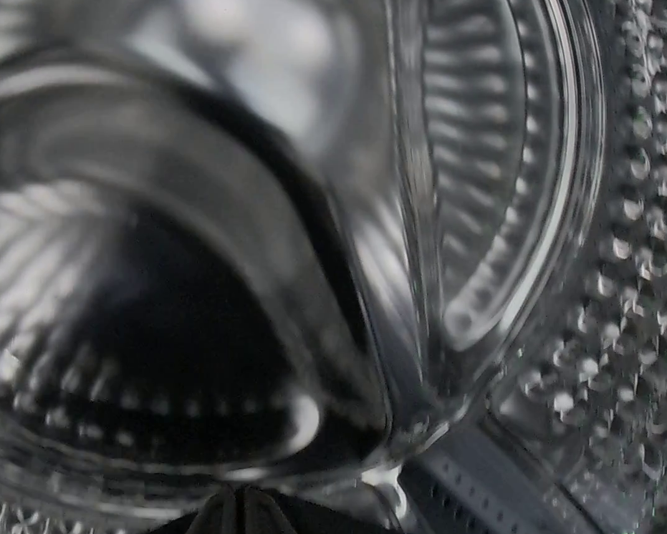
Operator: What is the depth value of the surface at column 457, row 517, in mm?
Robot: The surface at column 457, row 517 sits about 151 mm away.
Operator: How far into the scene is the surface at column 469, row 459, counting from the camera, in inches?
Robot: Approximately 7.1 in.
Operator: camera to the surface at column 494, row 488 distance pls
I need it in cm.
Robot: Roughly 15.3 cm from the viewpoint.
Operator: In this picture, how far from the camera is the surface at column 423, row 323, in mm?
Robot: 184 mm from the camera.
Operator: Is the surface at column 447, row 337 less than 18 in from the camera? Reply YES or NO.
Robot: YES.
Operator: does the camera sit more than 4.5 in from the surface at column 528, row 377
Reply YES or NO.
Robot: YES.
